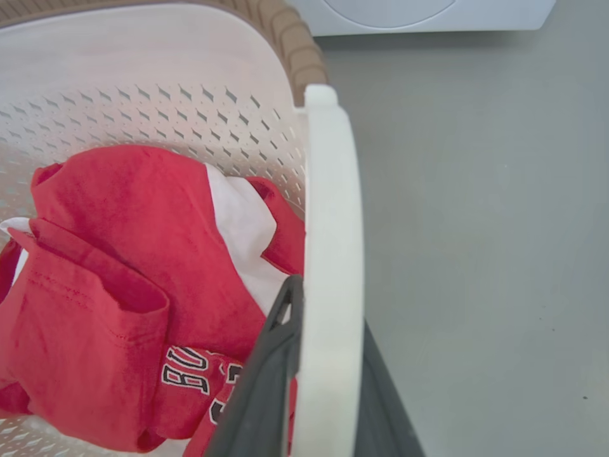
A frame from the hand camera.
Out of pixel <131, 310> and pixel <141, 125>, closest to the camera is pixel <131, 310>.
Pixel <63, 233> appears at a camera distance of 157 millimetres.
The estimated depth of pixel <179, 262> from the camera is 153 millimetres.
Relative to the camera, pixel <96, 179> sits at a depth of 172 millimetres.
As for pixel <73, 265> and pixel <174, 159>, the farther away is pixel <174, 159>.
